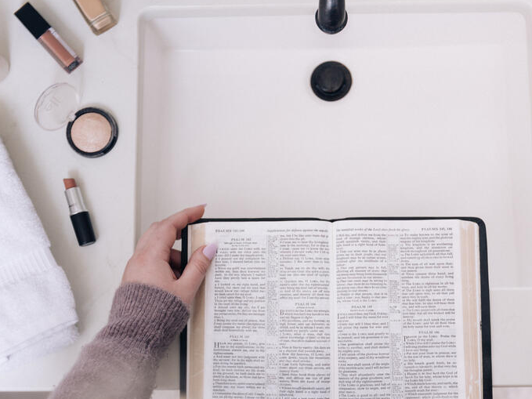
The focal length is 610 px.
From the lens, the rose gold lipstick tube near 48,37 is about 66.1 cm away.
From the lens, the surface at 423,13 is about 69.7 cm away.
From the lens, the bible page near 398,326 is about 64.0 cm away.
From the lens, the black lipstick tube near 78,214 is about 64.9 cm away.
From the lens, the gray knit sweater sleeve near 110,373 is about 58.2 cm away.
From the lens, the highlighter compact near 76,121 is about 66.8 cm away.
